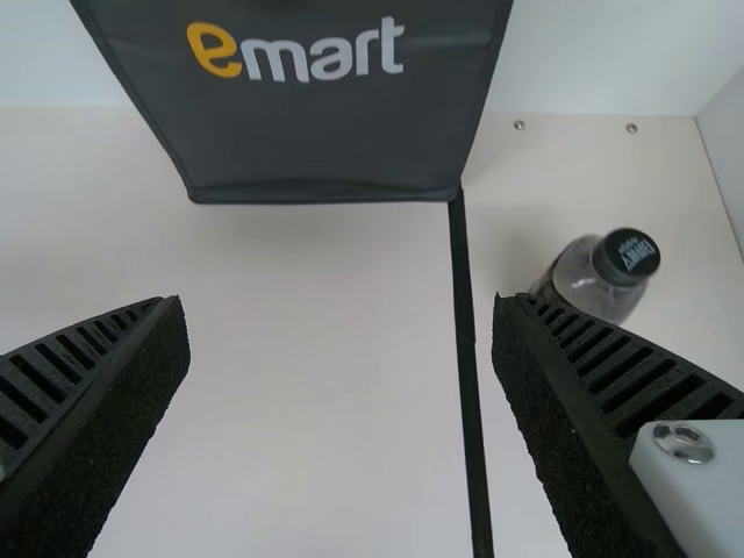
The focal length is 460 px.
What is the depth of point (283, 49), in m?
0.308
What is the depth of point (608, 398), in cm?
7.7
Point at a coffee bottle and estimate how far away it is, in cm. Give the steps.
Location: (587, 283)
Opposite edges: (562, 252), (646, 285)
Apparent span = √((646 − 562)² + (285 − 252)²) = 90 px
Actual span ≈ 6.1 cm
Depth = focal length × actual span ÷ apparent span = 460 × 6.1 ÷ 90 = 31.2 cm
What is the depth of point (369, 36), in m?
0.309
